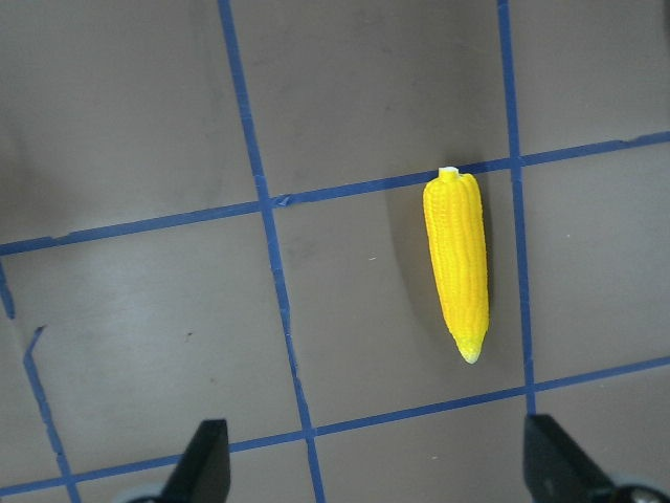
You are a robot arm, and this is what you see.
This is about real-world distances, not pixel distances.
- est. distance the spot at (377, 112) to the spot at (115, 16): 9.0 inches.
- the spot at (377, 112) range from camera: 17.0 inches.
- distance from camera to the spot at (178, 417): 19.0 inches.
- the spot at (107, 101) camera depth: 16.1 inches.
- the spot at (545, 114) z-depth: 17.6 inches.
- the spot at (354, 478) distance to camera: 20.4 inches.
